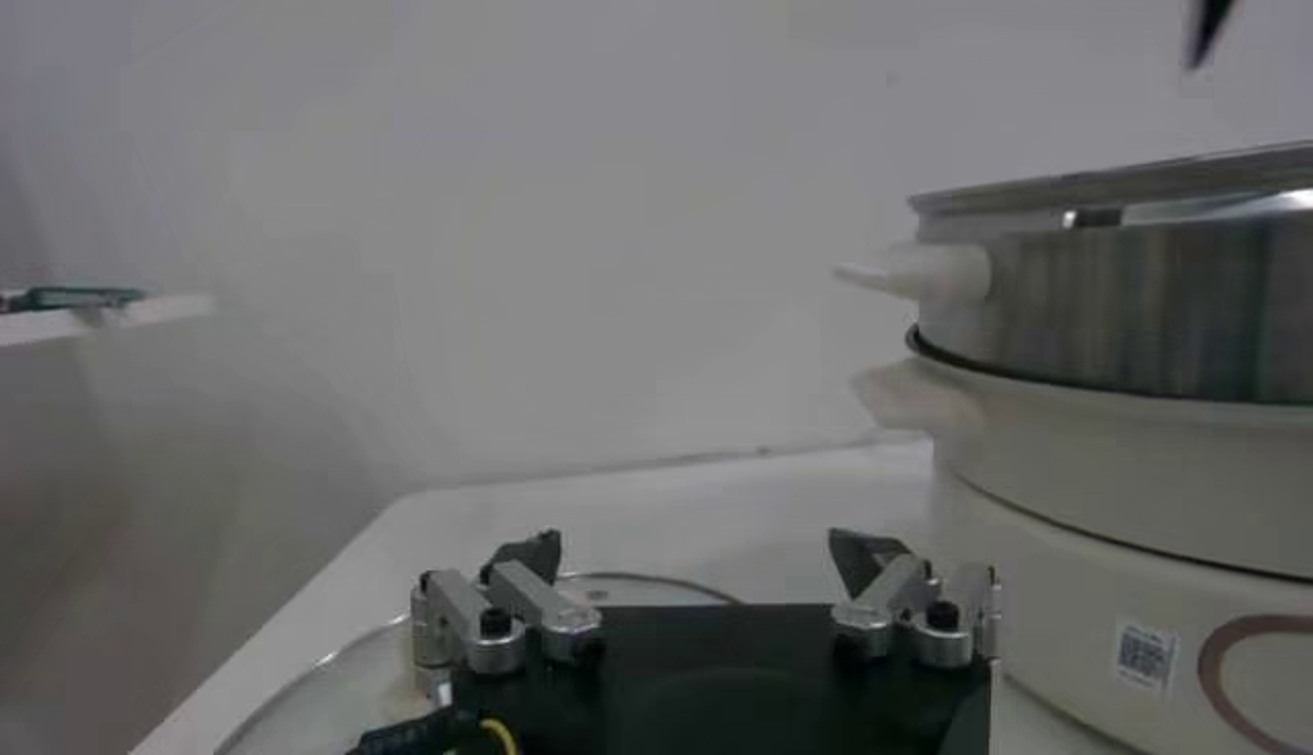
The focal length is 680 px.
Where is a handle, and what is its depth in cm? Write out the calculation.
Position in the image: (909, 396)
Edges: (903, 427), (936, 378)
Size in pixels = sqrt((936 - 903)^2 + (427 - 378)^2) = 59 px
True size: about 2.8 cm
Depth = focal length * true size / size in pixels = 680 * 2.8 / 59 = 32.3 cm
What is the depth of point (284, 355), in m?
0.633
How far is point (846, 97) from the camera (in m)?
0.575
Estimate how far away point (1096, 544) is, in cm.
25.1
